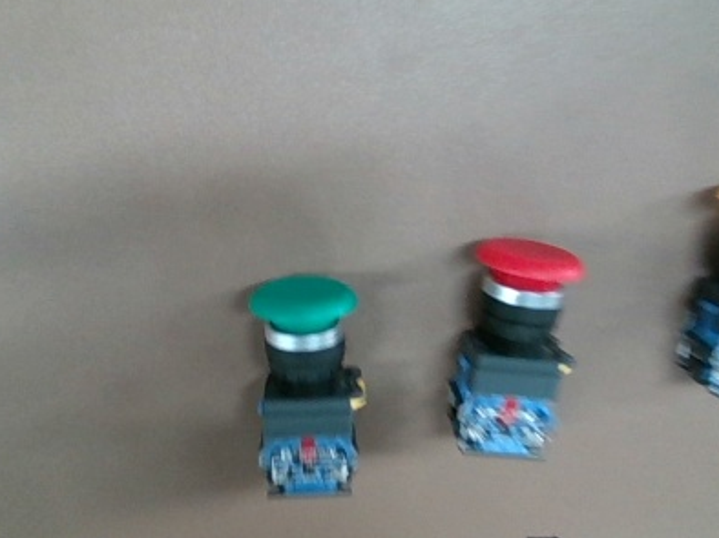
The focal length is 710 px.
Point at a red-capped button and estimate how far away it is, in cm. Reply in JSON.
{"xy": [528, 265], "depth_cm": 24.1}
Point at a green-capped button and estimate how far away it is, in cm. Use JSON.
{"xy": [305, 301], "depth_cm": 24.6}
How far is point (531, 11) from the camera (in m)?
0.246
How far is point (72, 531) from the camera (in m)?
0.291
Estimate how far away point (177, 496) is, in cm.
28.9
